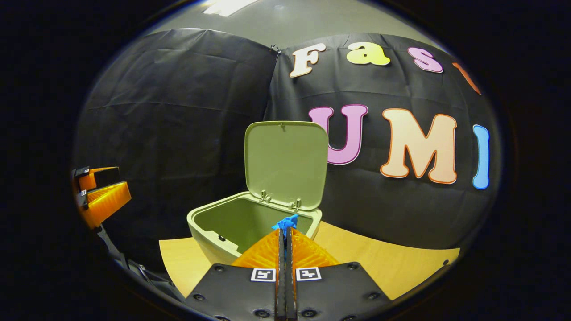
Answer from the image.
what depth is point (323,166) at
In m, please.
0.263 m
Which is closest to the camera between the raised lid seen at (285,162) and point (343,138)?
the raised lid seen at (285,162)
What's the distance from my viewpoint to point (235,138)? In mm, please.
872 mm
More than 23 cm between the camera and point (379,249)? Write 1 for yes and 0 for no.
1
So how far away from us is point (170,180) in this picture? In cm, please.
74.4 cm
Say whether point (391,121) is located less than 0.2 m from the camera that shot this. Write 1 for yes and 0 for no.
0
